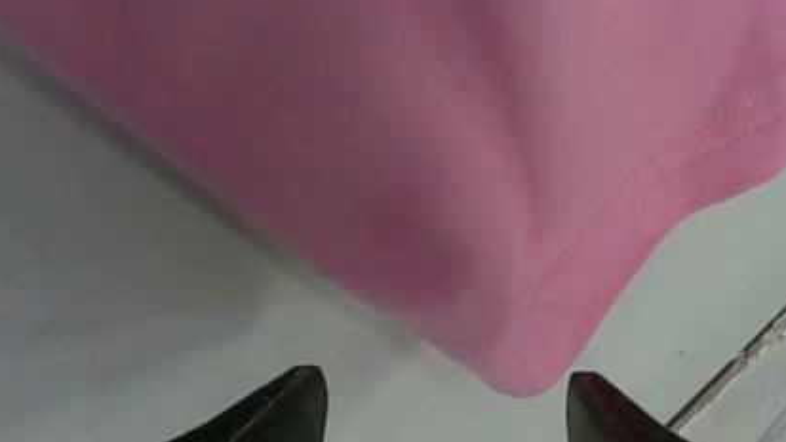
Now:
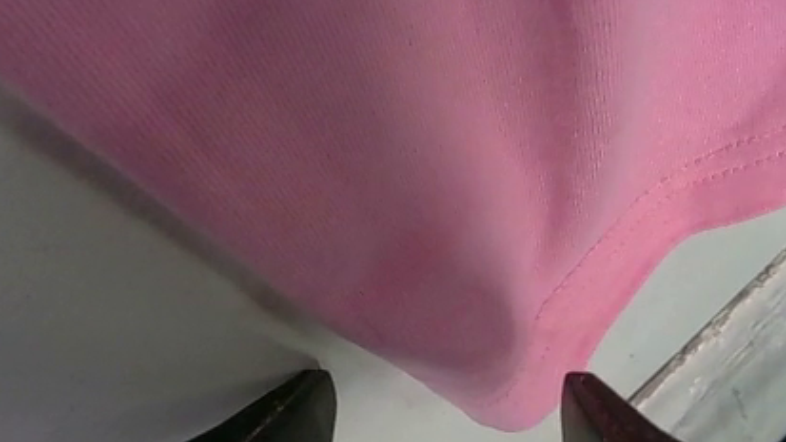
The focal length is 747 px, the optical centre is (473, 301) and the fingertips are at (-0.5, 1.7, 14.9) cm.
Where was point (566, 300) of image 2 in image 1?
[566, 274]
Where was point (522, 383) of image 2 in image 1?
[528, 352]
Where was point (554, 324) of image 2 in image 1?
[555, 296]
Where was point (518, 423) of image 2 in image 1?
[529, 388]
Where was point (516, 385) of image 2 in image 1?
[523, 353]
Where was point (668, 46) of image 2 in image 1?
[611, 32]
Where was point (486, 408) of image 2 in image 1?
[497, 371]
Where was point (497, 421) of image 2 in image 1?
[511, 387]
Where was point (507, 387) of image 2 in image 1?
[513, 352]
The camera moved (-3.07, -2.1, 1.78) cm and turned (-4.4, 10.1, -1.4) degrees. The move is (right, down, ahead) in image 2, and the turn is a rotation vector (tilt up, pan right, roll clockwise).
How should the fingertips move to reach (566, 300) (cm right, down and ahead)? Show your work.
Same point in image 1: (566, 274)
Lens distortion: small
Corrected for the turn = (566, 274) rotated by (4.4, -10.1, 1.4) degrees = (435, 217)
Disparity in x = 435 - 566 = -131 px
Pixels from centre = 435 - 473 = -38 px
Depth = (focal length * move right - pixels from centre * move ahead) / disparity = (747 * (-3.07) - (-38) * 1.78) / (-131) = (-2293.29 - (-67.64)) / (-131) = -2225.65 / (-131) = 17.0 cm
Right of the camera = (x - centre x) * depth / focal length = (566 - 473) * 17.0 / 747 = 2.1 cm
Down from the camera = (y - centre y) * depth / focal length = (300 - 301) * 17.0 / 747 = 0.0 cm
Offset = (right, down, depth) - fingertips = (2.1, 0.0, 17.0) - (-0.5, 1.7, 14.9) = (2.6, -1.7, 2.1) cm
Between the fingers? no
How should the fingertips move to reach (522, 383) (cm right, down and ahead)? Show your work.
Same point in image 1: (528, 352)
Lens distortion: small
Corrected for the turn = (528, 352) rotated by (4.4, -10.1, 1.4) degrees = (395, 294)
Disparity in x = 395 - 522 = -127 px
Pixels from centre = 395 - 473 = -78 px
Depth = (focal length * move right - pixels from centre * move ahead) / disparity = (747 * (-3.07) - (-78) * 1.78) / (-127) = (-2293.29 - (-138.84)) / (-127) = -2154.45 / (-127) = 17.0 cm
Right of the camera = (x - centre x) * depth / focal length = (522 - 473) * 17.0 / 747 = 1.1 cm
Down from the camera = (y - centre y) * depth / focal length = (383 - 301) * 17.0 / 747 = 1.9 cm
Offset = (right, down, depth) - fingertips = (1.1, 1.9, 17.0) - (-0.5, 1.7, 14.9) = (1.6, 0.2, 2.1) cm
Between the fingers? maybe
